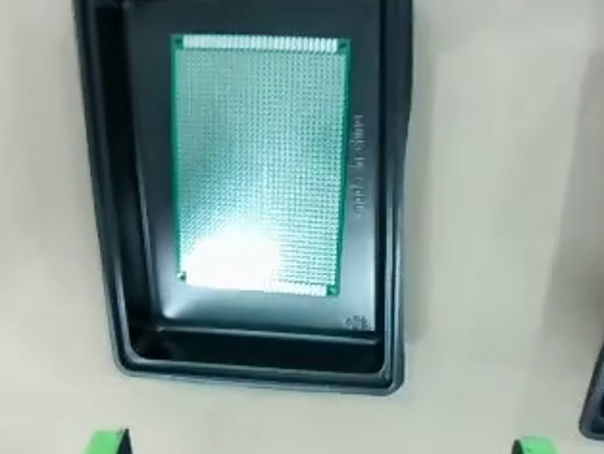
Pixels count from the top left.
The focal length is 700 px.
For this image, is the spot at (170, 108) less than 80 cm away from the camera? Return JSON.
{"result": true}
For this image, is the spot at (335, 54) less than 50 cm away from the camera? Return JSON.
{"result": true}
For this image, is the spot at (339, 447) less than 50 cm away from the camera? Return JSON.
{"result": true}
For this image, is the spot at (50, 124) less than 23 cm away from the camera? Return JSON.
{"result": false}
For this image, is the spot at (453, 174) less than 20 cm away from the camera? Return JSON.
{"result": false}
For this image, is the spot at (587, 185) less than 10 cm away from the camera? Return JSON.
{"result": false}
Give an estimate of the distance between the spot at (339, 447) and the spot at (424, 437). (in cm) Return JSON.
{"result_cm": 5}
